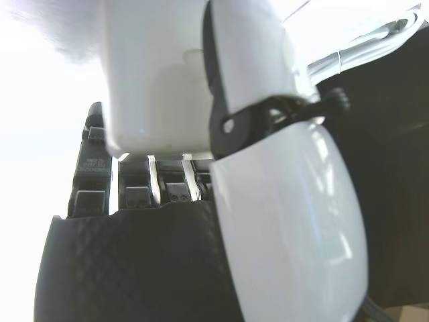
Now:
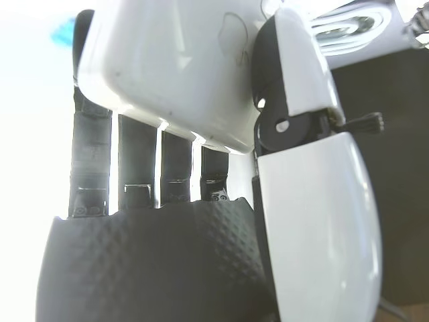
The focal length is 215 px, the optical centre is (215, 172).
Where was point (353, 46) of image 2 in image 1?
[388, 49]
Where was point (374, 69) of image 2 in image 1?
[419, 44]
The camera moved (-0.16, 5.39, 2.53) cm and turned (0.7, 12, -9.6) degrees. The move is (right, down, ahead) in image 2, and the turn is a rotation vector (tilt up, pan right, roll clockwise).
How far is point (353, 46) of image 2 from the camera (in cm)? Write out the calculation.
Match in image 1: (388, 49)
Lens distortion: too large to triangulate
Estimated depth ~ 29.2 cm
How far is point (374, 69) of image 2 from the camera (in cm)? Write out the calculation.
Match in image 1: (419, 44)
Lens distortion: too large to triangulate
Estimated depth ~ 57.5 cm
